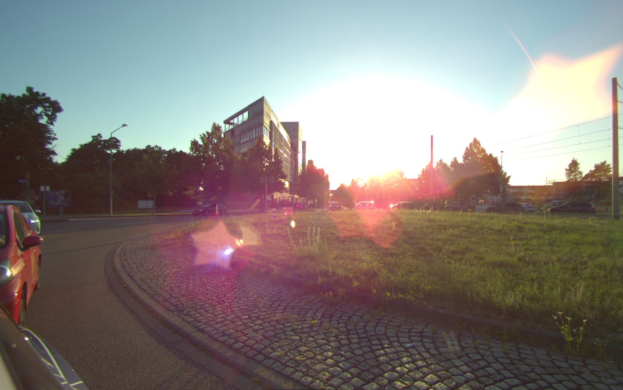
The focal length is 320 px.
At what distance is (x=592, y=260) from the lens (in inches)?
230

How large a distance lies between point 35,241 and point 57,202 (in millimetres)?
54087

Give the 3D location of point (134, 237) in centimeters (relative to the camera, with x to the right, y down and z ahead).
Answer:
(-710, 176, 1333)

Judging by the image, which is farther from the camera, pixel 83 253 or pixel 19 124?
pixel 19 124

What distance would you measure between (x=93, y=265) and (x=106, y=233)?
31.1ft

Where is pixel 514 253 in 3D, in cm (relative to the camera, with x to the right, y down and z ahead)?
(446, 123, 694)

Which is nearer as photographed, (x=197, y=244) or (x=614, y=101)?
(x=197, y=244)

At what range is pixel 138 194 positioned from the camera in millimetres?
73744

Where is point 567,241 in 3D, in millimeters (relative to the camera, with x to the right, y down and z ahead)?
(6690, 1176, 8296)

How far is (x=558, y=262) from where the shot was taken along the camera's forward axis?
19.1ft

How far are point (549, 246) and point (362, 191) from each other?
72.4m

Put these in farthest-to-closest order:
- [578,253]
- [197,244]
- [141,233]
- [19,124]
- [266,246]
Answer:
[19,124]
[141,233]
[197,244]
[266,246]
[578,253]

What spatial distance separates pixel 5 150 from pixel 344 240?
46.3 meters

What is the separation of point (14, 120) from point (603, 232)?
191 feet

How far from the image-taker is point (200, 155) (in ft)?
161

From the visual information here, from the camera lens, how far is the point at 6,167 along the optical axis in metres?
39.4

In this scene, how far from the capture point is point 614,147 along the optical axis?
1947cm

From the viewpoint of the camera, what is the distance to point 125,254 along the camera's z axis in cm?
869

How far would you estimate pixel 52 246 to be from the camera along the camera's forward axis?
11.1 m

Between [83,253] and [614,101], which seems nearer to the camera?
[83,253]

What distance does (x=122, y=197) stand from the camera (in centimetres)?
6258

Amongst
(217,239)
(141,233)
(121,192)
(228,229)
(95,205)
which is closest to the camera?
(217,239)

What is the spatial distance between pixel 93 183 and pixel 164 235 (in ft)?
162
